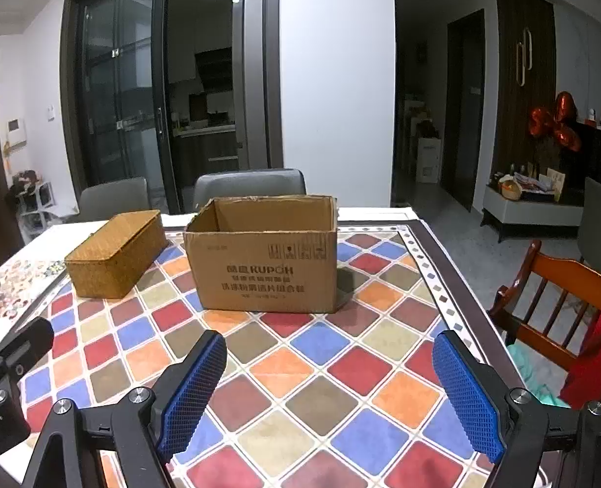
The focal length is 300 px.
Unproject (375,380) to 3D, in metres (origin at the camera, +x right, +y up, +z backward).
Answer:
(0.094, -0.176, -0.352)

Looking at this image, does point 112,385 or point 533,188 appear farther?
point 533,188

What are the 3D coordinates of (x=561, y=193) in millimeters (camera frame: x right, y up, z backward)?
(2210, 456, -1851)

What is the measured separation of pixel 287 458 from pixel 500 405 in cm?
28.3

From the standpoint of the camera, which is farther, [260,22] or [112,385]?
[260,22]

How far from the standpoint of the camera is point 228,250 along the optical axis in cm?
43.5

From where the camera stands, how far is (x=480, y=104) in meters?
2.28

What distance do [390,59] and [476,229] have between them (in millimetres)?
1727

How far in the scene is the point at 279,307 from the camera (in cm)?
48.0

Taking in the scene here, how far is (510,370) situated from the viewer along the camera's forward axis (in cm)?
31.9

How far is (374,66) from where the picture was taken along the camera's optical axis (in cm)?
131.8

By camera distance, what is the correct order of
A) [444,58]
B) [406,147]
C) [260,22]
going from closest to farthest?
[260,22] → [444,58] → [406,147]

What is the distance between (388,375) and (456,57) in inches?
141.70

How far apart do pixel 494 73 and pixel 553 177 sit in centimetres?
104.8

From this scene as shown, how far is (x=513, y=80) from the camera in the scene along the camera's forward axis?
5.796ft

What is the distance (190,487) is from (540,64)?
3.14 m

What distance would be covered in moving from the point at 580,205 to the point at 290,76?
2.65m

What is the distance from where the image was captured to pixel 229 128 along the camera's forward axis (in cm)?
335.5

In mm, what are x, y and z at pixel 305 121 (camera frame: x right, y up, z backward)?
(18, 635, -1483)

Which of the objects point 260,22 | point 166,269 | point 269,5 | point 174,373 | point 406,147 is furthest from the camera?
point 406,147

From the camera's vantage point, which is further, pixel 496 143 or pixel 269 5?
pixel 496 143

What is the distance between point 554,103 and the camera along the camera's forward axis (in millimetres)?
1769

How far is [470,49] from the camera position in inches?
90.39
